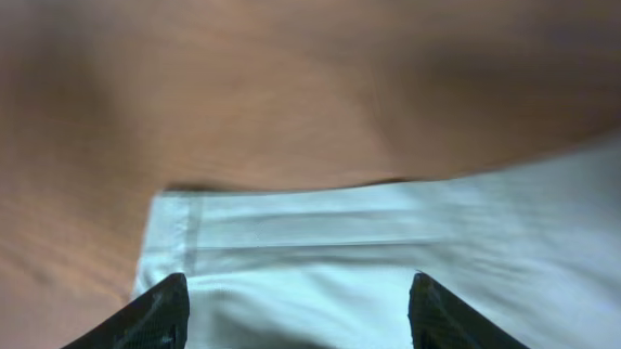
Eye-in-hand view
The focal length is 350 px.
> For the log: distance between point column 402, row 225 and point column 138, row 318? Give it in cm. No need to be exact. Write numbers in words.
Eighteen centimetres.
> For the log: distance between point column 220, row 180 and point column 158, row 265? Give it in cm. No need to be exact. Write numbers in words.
Eight centimetres.
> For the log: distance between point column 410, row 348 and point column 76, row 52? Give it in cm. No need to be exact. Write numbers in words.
Thirty-four centimetres.
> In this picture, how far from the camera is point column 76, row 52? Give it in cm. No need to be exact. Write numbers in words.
Twenty-eight centimetres.
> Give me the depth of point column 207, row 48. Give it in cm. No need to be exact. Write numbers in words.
Twenty-six centimetres.
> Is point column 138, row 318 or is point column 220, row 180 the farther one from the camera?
Point column 220, row 180.
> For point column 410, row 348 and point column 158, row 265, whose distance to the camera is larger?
Point column 158, row 265.
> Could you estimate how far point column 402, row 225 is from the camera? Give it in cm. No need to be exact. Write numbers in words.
Twenty-two centimetres.
